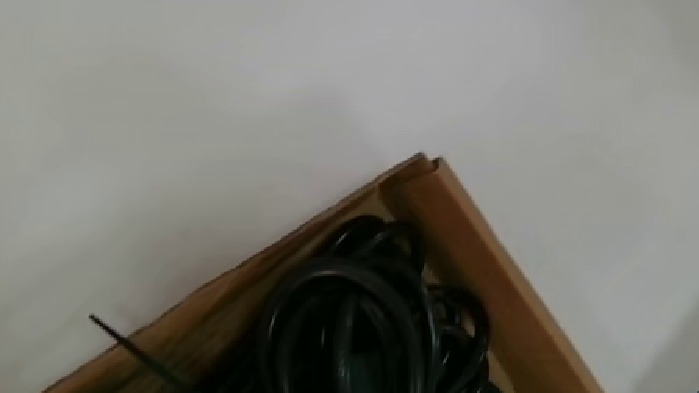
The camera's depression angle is 65 degrees.
